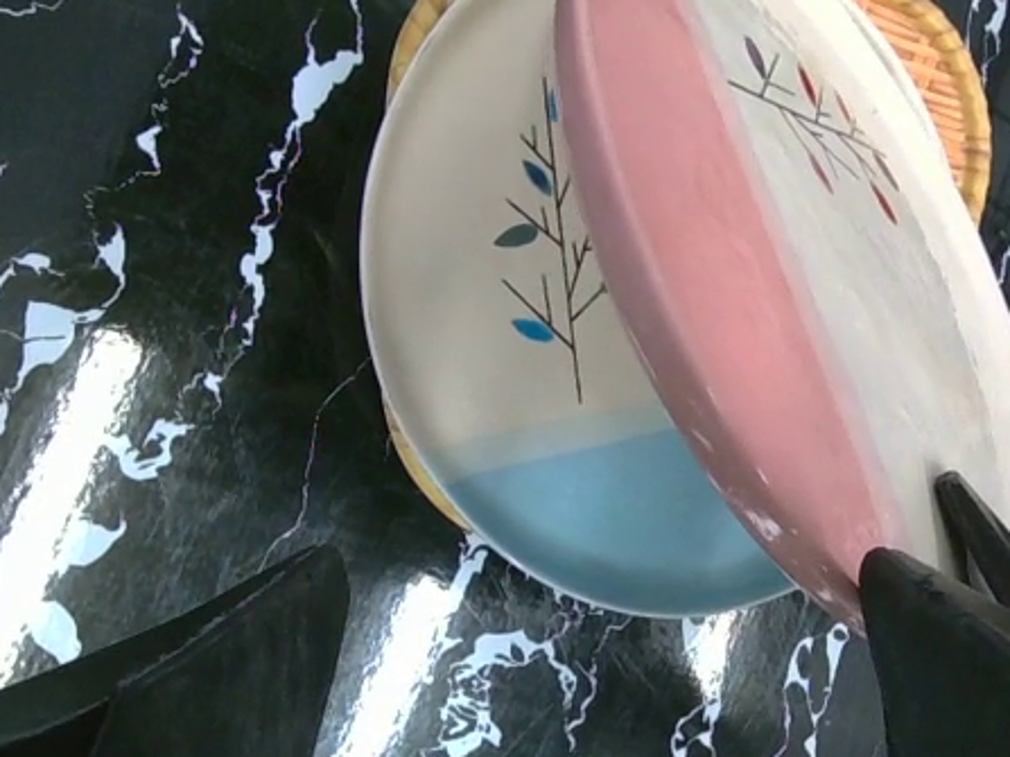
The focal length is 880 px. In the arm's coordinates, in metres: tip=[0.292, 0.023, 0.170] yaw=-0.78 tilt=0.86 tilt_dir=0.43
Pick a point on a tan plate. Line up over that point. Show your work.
Tan plate: pixel (929, 50)
Spot straight below the gripper: (471, 495)
Gap right in the picture ≈ 0.165 m
Gap up in the picture ≈ 0.149 m
Picture right, in the arm's axes = (cos(yaw), sin(yaw)) = (cos(-0.78), sin(-0.78)) = (0.711, -0.703)
Picture up, in the arm's axes = (-sin(yaw), cos(yaw)) = (0.703, 0.711)
Move = gap right * picture right + gap up * picture up = 0.165 * (0.711, -0.703) + 0.149 * (0.703, 0.711) = (0.222, -0.010) m
Goal = tip + move = (0.292, 0.023) + (0.222, -0.010) = (0.514, 0.013) m
Distance to move = sqrt(0.222^2 + (-0.010)^2) = 0.222 m
Already lined up (within 0.02 m)? 0.222 >= 0.02, so no
